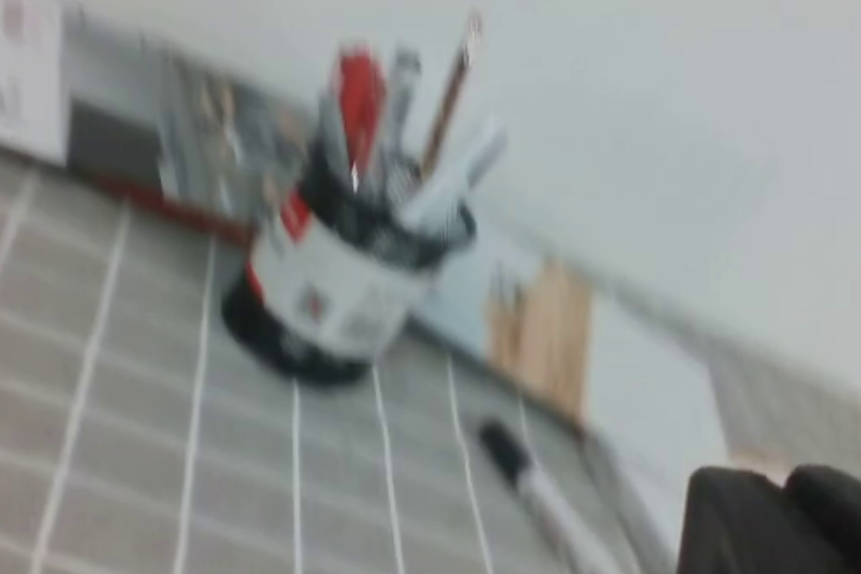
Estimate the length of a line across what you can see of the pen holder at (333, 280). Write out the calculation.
Real size ~ 7.9 cm
Opposite edges: (266, 224), (408, 311)
Apparent size = sqrt((408 - 266)**2 + (311 - 224)**2) = 167 px
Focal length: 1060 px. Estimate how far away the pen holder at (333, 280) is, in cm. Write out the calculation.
Distance = focal length * real size / apparent size = 1060 * 7.9 / 167 = 50.1 cm
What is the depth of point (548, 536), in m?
0.515
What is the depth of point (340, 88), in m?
0.489
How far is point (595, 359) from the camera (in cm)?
68.1
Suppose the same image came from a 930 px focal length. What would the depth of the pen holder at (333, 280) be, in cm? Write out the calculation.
Distance = focal length * real size / apparent size = 930 * 7.9 / 167 = 44.0 cm
